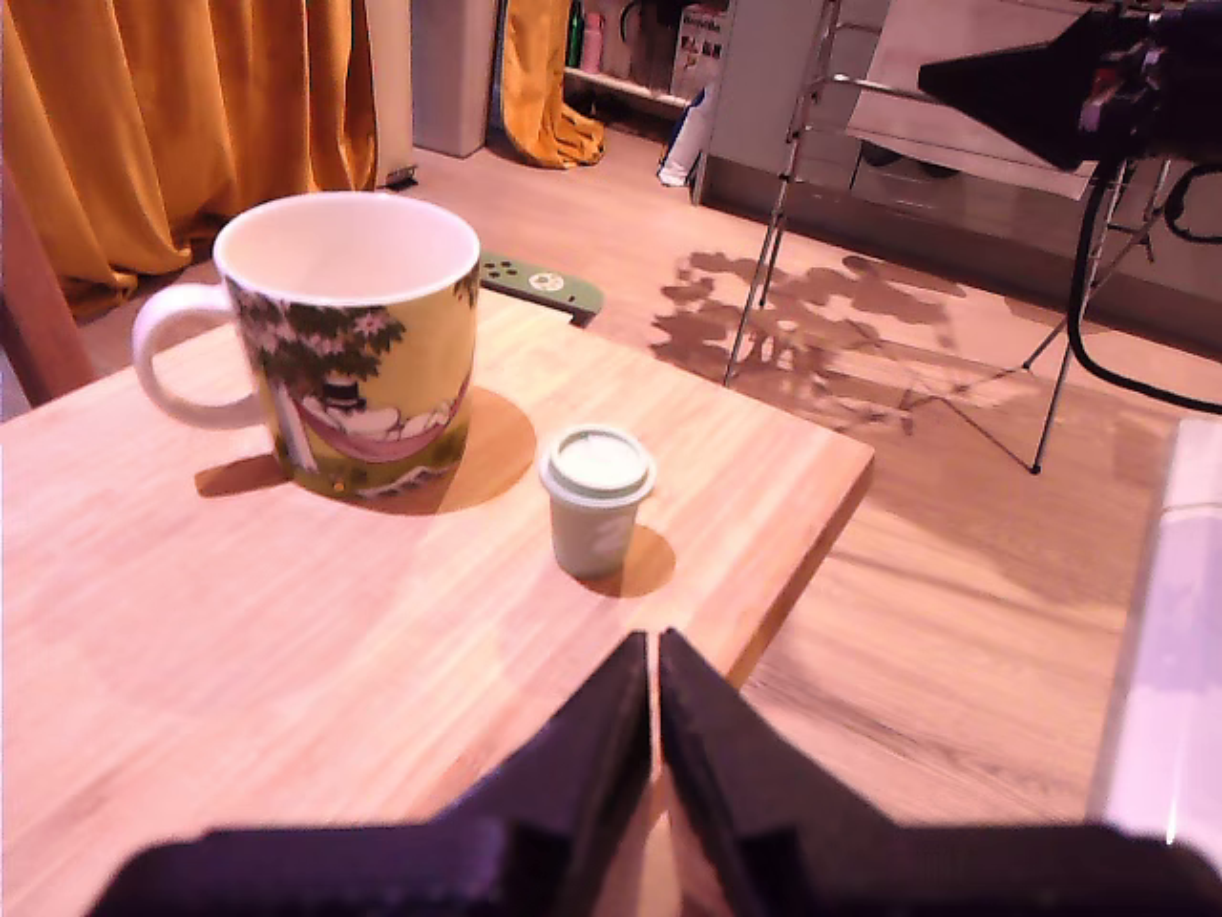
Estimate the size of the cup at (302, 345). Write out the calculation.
Actual size ≈ 10.0 cm
Edges: (292, 477), (315, 193)
Size in pixels = √((315 - 292)² + (477 - 193)²) = 285 px
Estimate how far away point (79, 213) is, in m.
1.483
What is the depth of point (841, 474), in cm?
33.9
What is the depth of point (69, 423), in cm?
31.5
